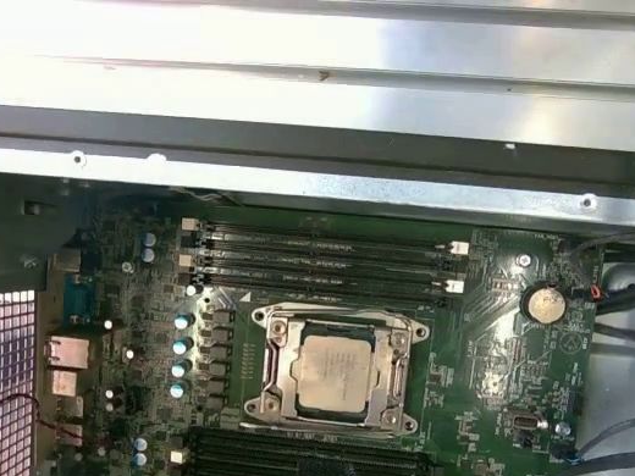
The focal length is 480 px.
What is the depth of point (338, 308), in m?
0.28
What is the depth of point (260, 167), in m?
0.13
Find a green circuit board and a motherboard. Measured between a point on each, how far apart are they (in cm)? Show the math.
Green circuit board: at (489, 365), depth ~ 28.1 cm
Motherboard: at (282, 344), depth ~ 28.7 cm
Offset across the image ~ 12.1 cm
Depth offset = 28.7 - 28.1 = 0.6 cm
Straight-line distance = sqrt(offset across the image**2 + depth offset**2) = sqrt(12.1**2 + 0.6**2) = 12.1 cm
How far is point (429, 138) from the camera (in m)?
0.13
